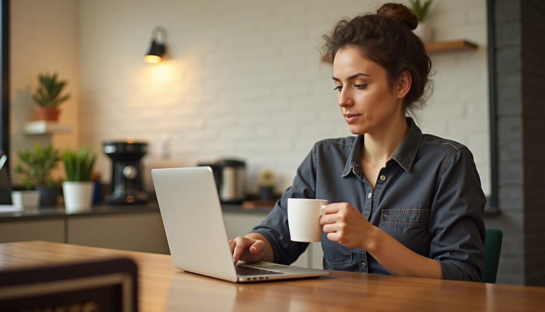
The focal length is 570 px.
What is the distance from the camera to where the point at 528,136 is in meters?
2.62

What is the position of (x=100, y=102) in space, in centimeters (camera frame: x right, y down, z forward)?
(-131, -40, 434)

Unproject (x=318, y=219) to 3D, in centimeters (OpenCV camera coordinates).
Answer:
(9, 13, 114)

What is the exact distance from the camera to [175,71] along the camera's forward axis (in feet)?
12.9

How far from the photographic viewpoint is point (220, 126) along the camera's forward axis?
12.2ft

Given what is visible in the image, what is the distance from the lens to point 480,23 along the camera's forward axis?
275cm

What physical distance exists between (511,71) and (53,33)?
10.7 feet

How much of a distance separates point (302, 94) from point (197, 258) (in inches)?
90.5

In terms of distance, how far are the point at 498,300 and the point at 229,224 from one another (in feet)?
7.64

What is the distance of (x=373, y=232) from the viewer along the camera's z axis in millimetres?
1176

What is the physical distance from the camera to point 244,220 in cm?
307

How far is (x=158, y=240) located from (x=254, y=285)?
7.98 feet

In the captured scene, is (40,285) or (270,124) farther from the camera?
(270,124)

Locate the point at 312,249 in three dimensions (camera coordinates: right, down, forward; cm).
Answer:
(19, 45, 276)

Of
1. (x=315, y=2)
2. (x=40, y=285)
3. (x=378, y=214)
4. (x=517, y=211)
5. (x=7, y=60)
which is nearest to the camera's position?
(x=40, y=285)

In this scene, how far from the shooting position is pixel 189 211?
113 centimetres

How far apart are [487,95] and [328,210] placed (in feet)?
6.17

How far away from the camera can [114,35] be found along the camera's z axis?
4.27 metres

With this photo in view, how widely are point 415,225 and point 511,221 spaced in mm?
1306

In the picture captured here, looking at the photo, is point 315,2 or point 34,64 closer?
point 315,2

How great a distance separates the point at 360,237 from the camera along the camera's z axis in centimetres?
116

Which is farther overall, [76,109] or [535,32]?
[76,109]

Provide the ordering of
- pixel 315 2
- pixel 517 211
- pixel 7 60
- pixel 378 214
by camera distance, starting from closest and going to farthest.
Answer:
1. pixel 378 214
2. pixel 517 211
3. pixel 315 2
4. pixel 7 60
